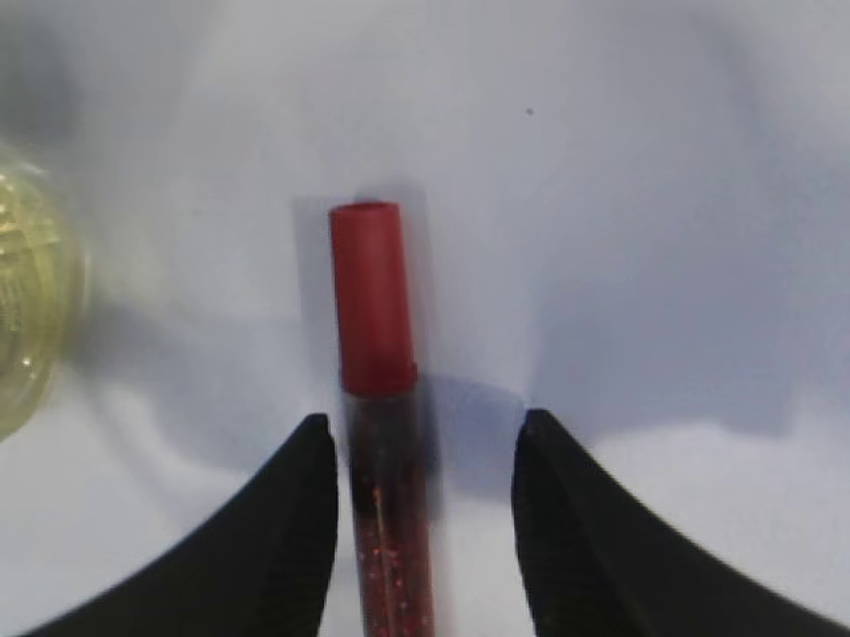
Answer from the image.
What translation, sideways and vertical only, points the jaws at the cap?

Left by 0.008 meters, up by 0.025 meters.

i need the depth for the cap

Approximately 0.110 meters.

